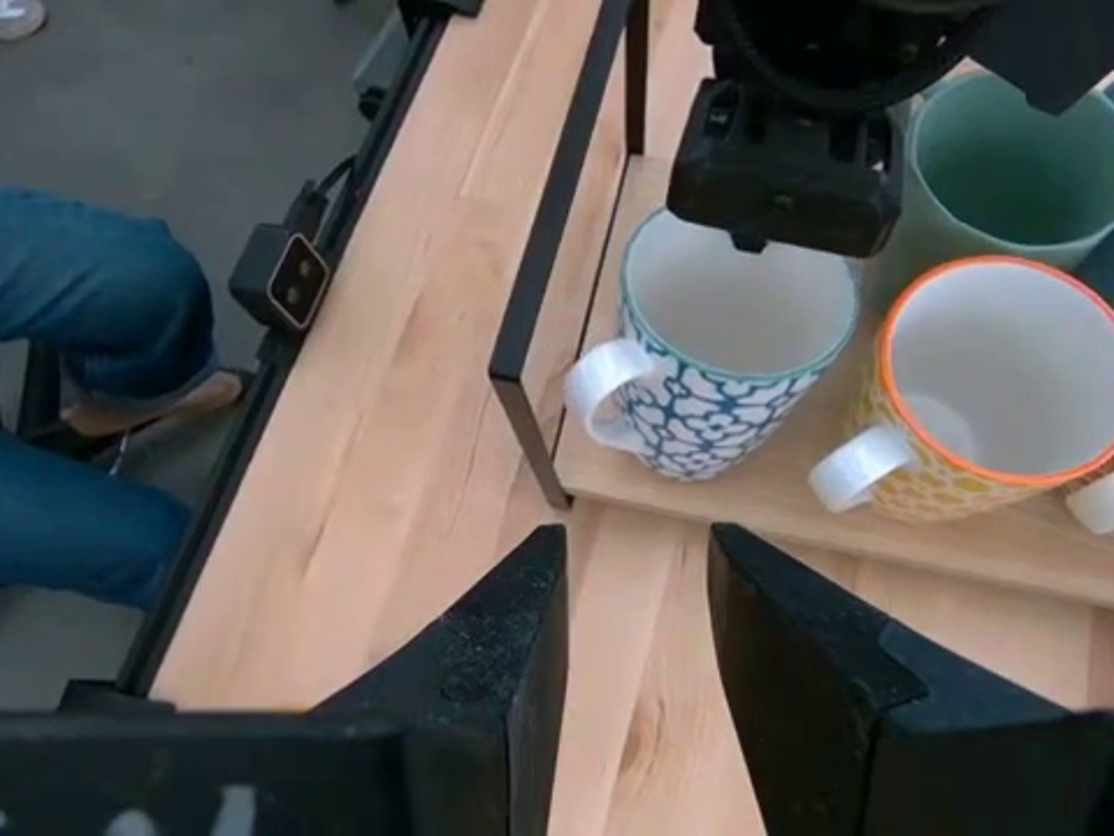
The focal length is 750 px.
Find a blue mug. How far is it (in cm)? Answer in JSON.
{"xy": [685, 391], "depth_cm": 25.7}
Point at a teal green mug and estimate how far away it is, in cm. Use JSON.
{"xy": [1022, 175], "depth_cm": 33.2}
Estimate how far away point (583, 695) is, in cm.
37.0
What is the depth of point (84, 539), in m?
0.835
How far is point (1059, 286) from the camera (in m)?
0.265
